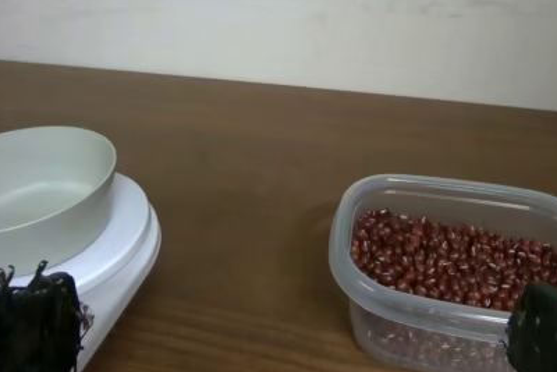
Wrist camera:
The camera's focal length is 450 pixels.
Input: If the camera turned away from the bowl at column 4, row 205 by mistake, from which edge of the view would the bowl at column 4, row 205 leave, left or right?
Output: Left.
Input: If you kept only the pixel columns with index above width / 2, would the bowl at column 4, row 205 still be visible?
Output: No.
